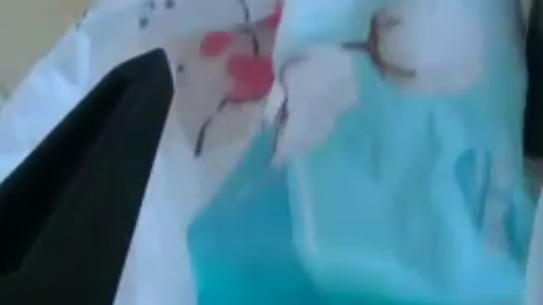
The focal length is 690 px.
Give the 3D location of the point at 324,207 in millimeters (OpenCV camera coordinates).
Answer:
(16, 15, 190)

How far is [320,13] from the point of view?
0.783 feet

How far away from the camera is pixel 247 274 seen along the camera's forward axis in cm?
19.7

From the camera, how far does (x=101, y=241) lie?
96 mm

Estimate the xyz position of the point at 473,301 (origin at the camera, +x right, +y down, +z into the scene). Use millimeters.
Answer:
(54, 40, 179)

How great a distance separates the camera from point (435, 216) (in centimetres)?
18.7

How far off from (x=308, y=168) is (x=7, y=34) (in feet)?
0.79

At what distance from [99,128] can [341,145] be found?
0.11 meters

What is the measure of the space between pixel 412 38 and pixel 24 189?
15.9 centimetres

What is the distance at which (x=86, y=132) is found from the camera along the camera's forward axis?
0.330 feet

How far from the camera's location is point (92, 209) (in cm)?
9.3

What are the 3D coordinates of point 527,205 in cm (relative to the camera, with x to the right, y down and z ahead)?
(7.3, 1.6, 18.8)

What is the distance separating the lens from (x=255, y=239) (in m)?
0.20

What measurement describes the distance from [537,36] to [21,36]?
27.0 centimetres

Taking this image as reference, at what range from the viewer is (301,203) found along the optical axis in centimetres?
19.3

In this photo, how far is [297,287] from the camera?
192 mm
